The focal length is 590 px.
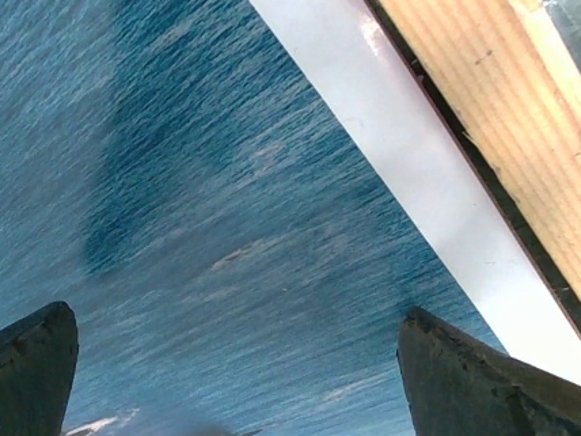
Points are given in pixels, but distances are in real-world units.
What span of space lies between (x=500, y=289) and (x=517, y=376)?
5.0 centimetres

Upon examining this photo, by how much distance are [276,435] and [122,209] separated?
9.4cm

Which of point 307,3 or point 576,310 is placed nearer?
point 307,3

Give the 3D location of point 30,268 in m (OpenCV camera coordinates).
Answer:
(-0.069, 0.013, 0.149)

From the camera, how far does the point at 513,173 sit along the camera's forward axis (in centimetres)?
12.7

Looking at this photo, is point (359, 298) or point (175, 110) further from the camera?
point (359, 298)

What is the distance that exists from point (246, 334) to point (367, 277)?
0.038 meters

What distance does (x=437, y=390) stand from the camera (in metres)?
0.120

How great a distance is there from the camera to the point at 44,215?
0.456 feet

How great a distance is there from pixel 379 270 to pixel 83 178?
0.073 m

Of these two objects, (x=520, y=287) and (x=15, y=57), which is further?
(x=520, y=287)

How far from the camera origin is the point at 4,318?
0.161 meters

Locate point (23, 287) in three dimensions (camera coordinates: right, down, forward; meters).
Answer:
(-0.073, 0.019, 0.154)

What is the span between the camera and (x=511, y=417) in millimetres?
88

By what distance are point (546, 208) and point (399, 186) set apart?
0.106ft

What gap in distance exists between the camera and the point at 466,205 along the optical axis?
0.432 feet

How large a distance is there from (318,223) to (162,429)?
9.9cm

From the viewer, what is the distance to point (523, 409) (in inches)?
3.36

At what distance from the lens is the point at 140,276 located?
0.488 feet

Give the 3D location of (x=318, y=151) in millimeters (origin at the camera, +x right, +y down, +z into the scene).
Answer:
(6, -14, 126)

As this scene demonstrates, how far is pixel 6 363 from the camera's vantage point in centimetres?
10.1
